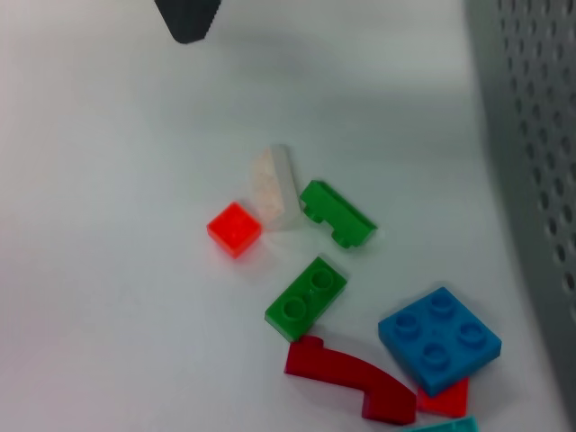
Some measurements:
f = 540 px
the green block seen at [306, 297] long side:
3.3 centimetres
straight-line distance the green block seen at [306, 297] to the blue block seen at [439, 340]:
5.1 centimetres
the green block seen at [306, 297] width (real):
1.6 centimetres
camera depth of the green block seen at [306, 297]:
21.0 centimetres
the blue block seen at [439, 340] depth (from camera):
19.9 centimetres
